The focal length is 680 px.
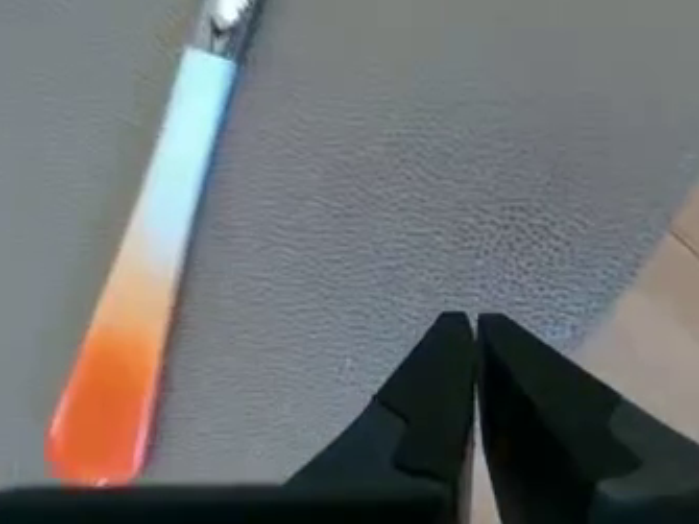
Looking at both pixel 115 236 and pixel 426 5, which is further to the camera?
pixel 115 236

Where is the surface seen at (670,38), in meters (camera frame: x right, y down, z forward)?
(0.058, -0.040, 0.116)

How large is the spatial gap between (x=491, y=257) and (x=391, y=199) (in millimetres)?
22

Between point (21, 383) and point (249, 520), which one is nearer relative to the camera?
point (249, 520)

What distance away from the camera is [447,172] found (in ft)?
0.422

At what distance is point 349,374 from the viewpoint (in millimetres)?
141

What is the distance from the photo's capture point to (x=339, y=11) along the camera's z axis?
12.6 centimetres

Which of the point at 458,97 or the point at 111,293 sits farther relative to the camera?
the point at 111,293

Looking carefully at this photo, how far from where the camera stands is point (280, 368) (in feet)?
0.471

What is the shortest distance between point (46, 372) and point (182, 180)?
53 millimetres

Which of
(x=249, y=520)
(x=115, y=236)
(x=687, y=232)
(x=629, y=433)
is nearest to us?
(x=249, y=520)

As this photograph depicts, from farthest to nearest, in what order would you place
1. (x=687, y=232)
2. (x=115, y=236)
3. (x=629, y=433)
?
(x=115, y=236) → (x=687, y=232) → (x=629, y=433)

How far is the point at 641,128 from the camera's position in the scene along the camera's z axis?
120 mm

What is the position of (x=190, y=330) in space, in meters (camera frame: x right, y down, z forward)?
(-0.032, 0.014, 0.146)

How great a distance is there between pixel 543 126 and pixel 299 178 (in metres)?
0.048

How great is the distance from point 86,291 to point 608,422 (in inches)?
4.51

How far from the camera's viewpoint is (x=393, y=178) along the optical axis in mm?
131

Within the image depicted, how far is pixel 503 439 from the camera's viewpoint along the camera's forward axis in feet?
0.278

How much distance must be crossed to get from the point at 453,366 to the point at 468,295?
5.1 centimetres

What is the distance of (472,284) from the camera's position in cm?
13.2

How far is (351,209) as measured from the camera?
13.4 centimetres

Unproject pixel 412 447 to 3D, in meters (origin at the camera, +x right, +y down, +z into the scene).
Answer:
(0.006, 0.017, 0.064)

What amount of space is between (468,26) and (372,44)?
1.8 centimetres
